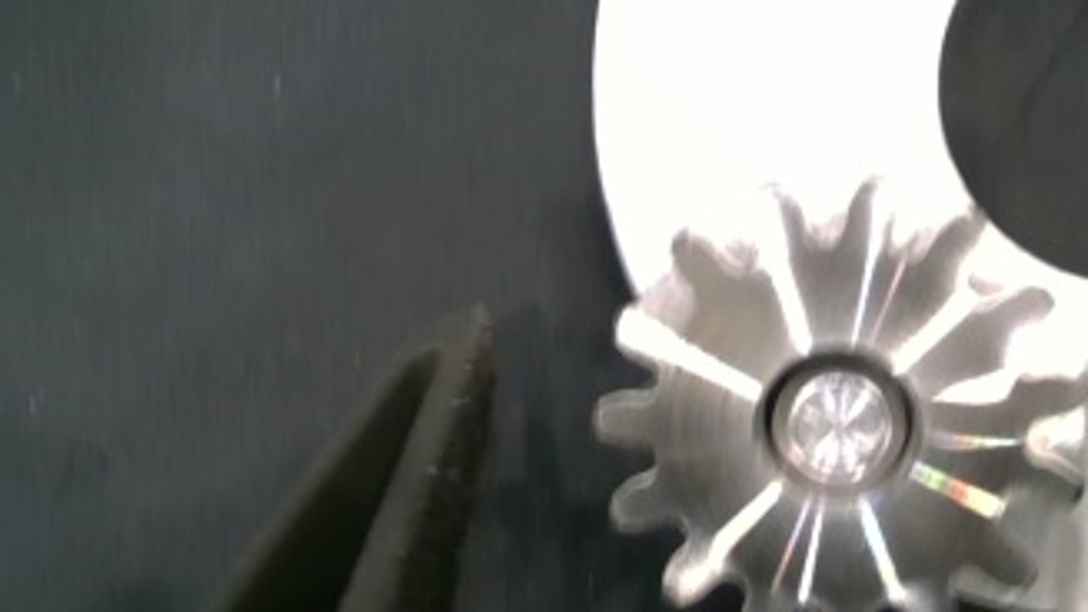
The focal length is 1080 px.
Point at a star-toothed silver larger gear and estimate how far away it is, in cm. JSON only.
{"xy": [840, 407], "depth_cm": 10.8}
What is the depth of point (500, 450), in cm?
15.6
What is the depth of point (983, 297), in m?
0.105
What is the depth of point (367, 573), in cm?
8.5
